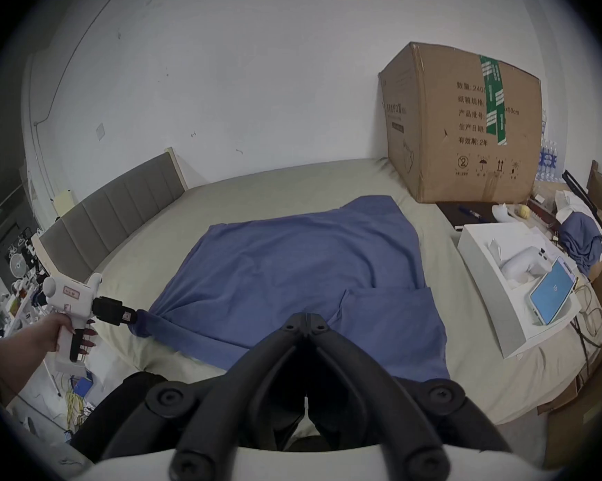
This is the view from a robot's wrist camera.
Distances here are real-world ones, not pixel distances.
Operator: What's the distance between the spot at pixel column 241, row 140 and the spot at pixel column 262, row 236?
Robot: It comes to 90.6 cm.
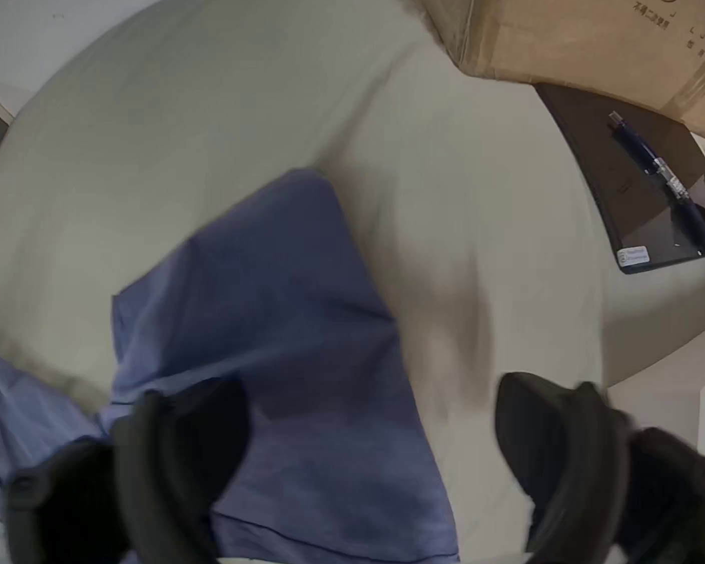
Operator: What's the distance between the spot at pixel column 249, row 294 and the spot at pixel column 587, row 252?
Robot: It comes to 17.6 cm.
